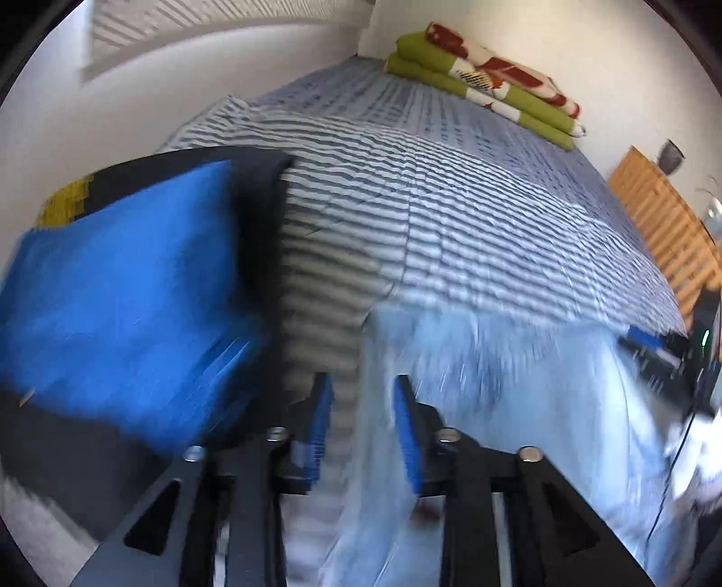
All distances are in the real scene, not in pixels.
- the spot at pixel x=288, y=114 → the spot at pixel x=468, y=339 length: 548mm
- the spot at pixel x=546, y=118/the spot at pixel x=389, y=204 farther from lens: the spot at pixel x=546, y=118
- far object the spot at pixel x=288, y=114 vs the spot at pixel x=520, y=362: the spot at pixel x=288, y=114
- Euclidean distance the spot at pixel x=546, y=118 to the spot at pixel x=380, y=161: 1059mm
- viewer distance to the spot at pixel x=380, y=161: 405mm
